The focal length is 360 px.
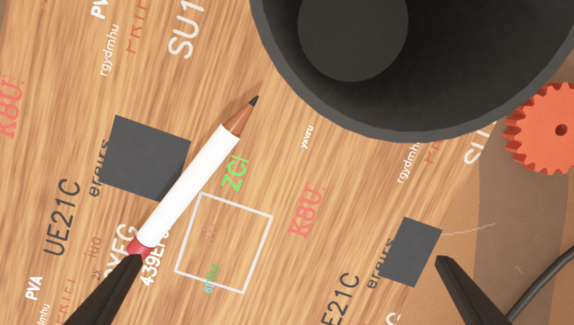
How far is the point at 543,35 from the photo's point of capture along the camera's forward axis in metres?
0.09

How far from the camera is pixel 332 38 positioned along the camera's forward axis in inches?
6.75

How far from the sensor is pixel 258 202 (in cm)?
19.4

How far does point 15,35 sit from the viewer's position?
174 mm

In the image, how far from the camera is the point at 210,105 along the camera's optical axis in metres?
0.18

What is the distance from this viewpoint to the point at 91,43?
0.17 m

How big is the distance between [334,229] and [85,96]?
0.484ft

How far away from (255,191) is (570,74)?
0.17m

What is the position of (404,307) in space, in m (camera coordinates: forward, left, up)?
(0.209, -0.069, -0.085)

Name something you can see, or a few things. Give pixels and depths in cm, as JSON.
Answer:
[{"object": "marker", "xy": [190, 182], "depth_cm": 17.8}, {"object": "gear", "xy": [544, 130], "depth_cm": 17.7}, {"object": "cup", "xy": [415, 59], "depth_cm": 15.4}]

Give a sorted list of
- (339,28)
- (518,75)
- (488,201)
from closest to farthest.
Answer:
1. (518,75)
2. (339,28)
3. (488,201)

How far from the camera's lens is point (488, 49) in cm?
11.2

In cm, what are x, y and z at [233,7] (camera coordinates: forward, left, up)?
(17.2, 2.6, 7.5)

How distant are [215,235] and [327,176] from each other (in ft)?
0.23

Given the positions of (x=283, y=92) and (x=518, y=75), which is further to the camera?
(x=283, y=92)

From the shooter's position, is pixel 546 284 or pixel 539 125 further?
pixel 546 284

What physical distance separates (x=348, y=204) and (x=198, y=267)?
0.301 feet

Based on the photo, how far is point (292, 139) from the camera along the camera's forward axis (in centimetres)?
18.6
